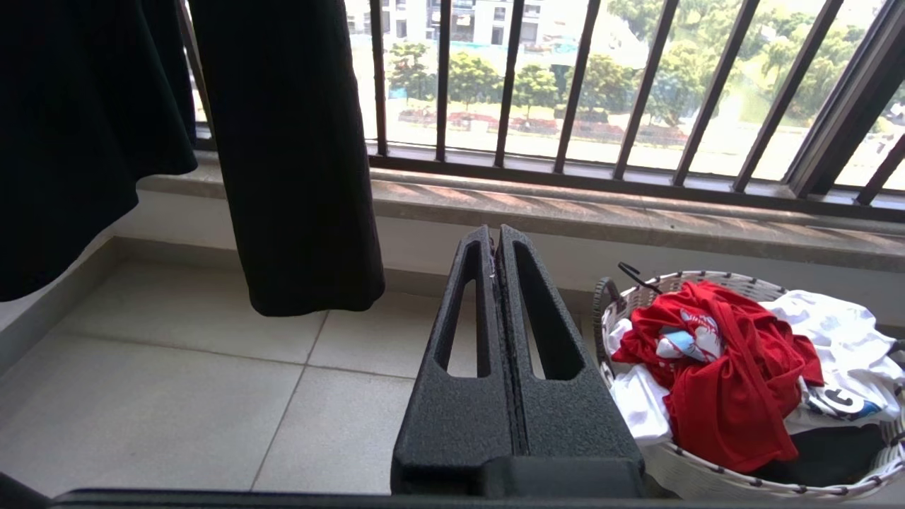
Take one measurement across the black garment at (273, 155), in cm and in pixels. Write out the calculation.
Real size ≈ 11.2 cm
Edge pixels: (220, 163), (363, 142)
Size in the image = √((363 − 220)² + (163 − 142)²) = 145 px
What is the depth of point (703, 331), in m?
0.551
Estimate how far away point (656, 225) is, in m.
0.940
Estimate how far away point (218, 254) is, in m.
1.116
